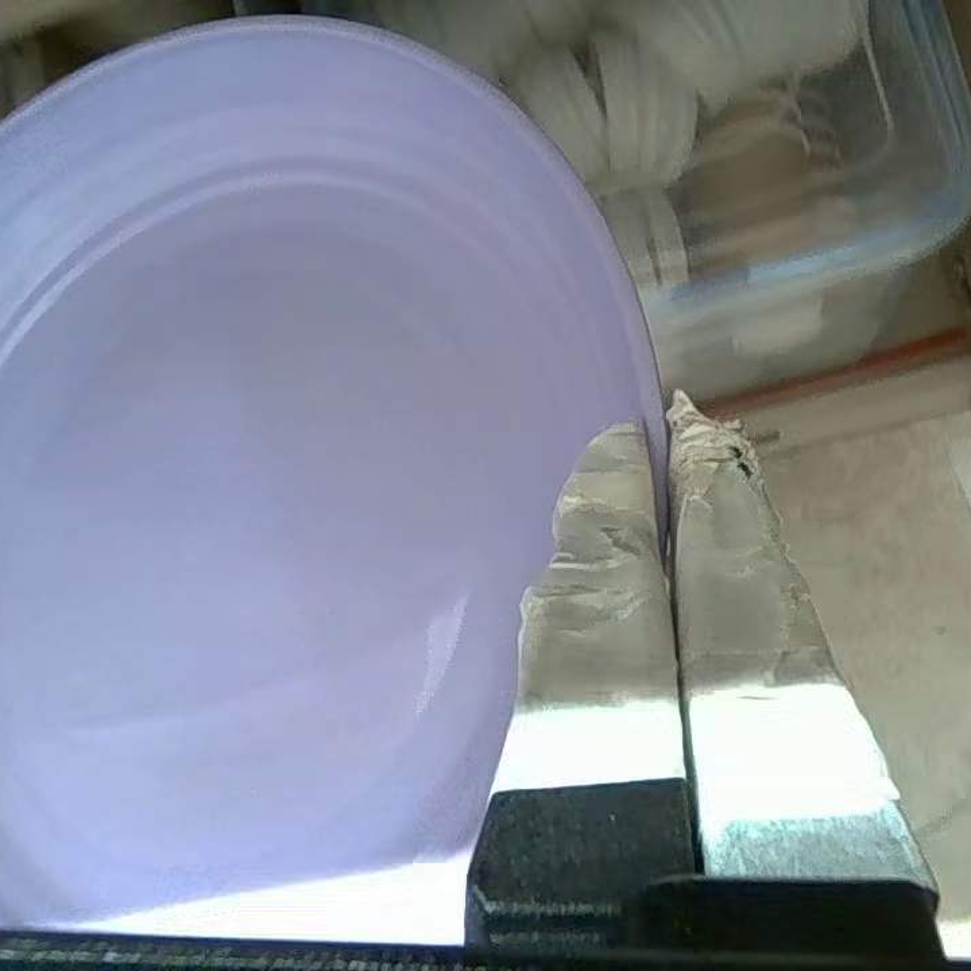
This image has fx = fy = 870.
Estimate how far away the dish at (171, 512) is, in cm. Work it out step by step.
Physical size ≈ 16.2 cm
Endpoints: (95, 64), (237, 892)
Size in pixels = √((237 - 95)² + (892 - 64)²) = 840 px
Depth = focal length × physical size / size in pixels = 870 × 16.2 / 840 = 16.8 cm
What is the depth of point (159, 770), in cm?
16.9
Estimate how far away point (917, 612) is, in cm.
62.7
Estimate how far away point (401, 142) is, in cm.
16.3
